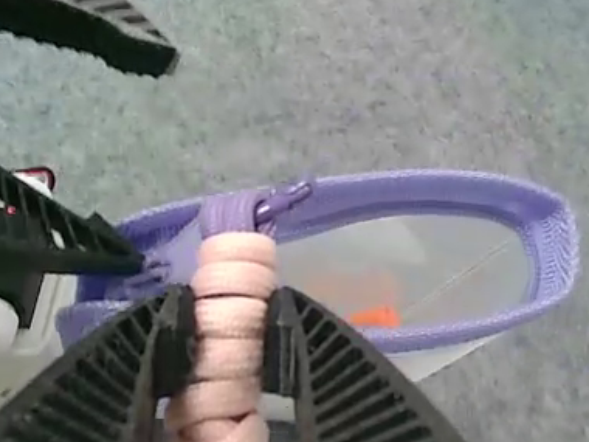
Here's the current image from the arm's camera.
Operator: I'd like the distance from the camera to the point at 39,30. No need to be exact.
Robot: 17 cm.
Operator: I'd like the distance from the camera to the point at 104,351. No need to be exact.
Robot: 11 cm.
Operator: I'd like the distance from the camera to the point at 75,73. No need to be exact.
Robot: 42 cm.
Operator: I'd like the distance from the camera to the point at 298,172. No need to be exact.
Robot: 42 cm.
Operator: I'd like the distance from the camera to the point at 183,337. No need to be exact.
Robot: 13 cm.
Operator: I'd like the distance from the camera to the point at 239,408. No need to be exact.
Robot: 13 cm.
